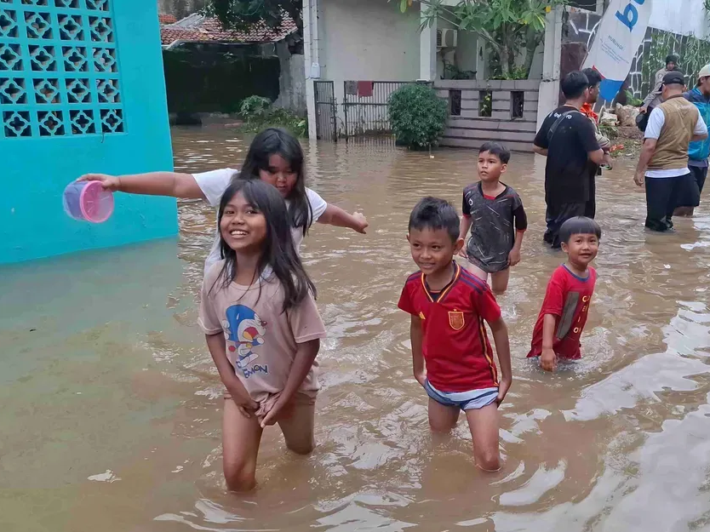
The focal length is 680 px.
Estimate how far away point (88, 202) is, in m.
3.271
